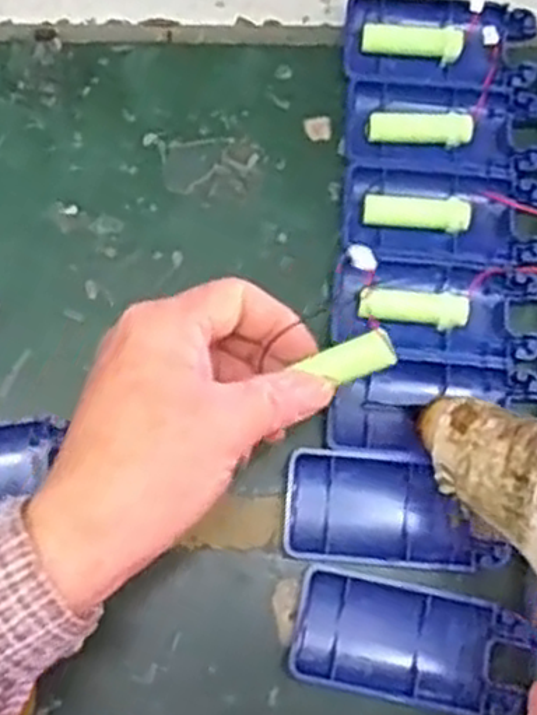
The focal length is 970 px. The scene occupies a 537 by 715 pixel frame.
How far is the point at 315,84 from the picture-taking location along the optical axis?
47.6 centimetres

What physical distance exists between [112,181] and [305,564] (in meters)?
0.198

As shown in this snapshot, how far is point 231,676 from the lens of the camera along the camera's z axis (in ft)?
1.359

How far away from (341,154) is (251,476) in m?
0.160

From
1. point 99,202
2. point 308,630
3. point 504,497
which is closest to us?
point 504,497

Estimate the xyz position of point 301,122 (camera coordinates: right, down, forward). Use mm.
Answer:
(16, -116, 471)

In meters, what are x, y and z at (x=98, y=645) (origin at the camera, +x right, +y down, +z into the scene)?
(-0.071, 0.120, 0.419)

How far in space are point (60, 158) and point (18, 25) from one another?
76mm

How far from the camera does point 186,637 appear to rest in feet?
1.373

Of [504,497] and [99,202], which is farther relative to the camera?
[99,202]

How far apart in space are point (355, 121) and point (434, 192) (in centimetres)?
5.1

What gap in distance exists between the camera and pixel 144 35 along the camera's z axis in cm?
47.8

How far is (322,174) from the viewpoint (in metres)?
0.466

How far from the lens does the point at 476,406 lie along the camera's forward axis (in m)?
0.381

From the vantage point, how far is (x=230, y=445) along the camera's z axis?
1.093 ft

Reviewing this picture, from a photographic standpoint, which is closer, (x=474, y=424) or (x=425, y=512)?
(x=474, y=424)

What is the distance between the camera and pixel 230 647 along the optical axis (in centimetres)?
41.7

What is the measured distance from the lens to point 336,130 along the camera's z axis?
0.469 meters

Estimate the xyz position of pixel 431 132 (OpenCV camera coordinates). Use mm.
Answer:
(78, -108, 460)

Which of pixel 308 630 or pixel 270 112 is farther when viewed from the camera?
pixel 270 112

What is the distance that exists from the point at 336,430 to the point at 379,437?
0.79 inches

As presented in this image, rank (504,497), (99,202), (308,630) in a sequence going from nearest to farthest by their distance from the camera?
(504,497) < (308,630) < (99,202)

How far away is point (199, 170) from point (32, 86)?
0.093 metres
